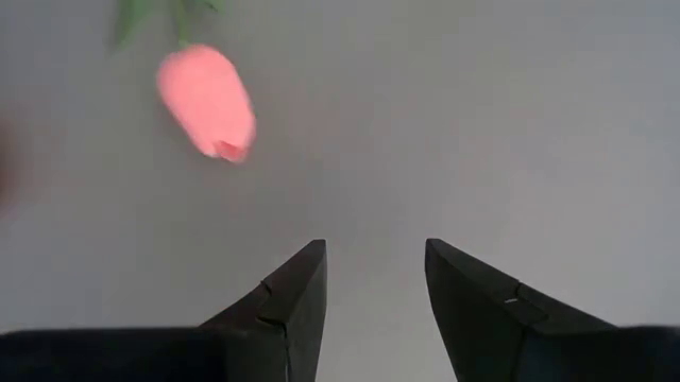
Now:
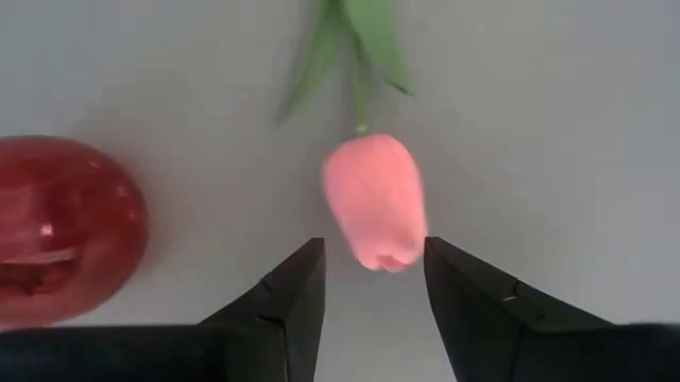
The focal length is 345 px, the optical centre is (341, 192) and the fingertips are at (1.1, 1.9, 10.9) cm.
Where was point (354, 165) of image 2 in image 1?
[182, 69]
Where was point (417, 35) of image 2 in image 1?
out of view
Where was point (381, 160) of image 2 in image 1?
[205, 64]
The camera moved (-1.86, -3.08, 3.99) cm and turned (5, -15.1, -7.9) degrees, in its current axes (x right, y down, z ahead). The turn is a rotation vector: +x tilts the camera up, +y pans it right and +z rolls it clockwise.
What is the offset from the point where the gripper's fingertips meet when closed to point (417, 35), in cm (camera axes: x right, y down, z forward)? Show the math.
In image 1: out of view, so can't triangulate
Depth by eye ≈ 13.5 cm
Right of the camera = (x - centre x) × depth / focal length = (417 - 341) × 13.5 / 345 = 3.0 cm
Down from the camera = (y - centre y) × depth / focal length = (35 - 192) × 13.5 / 345 = -6.1 cm
From the fingertips = (right, down, depth) - fingertips = (3.0, -6.1, 13.5) - (1.1, 1.9, 10.9) = (1.9, -8.0, 2.6) cm
Between the fingers? no
